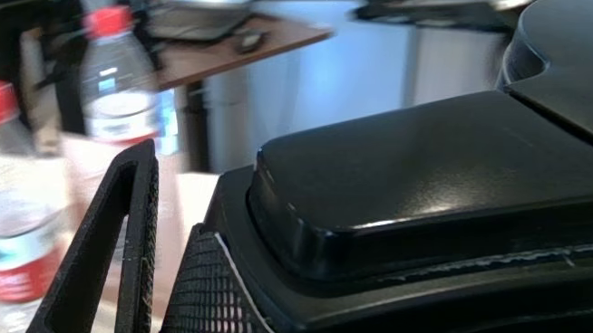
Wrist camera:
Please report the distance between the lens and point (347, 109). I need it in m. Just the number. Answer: 1.842
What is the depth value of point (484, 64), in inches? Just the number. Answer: 67.2
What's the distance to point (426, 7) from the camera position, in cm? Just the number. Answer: 137.2
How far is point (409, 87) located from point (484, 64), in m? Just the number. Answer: 0.202
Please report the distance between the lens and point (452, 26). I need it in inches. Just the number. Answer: 56.3
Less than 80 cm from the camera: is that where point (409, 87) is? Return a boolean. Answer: False
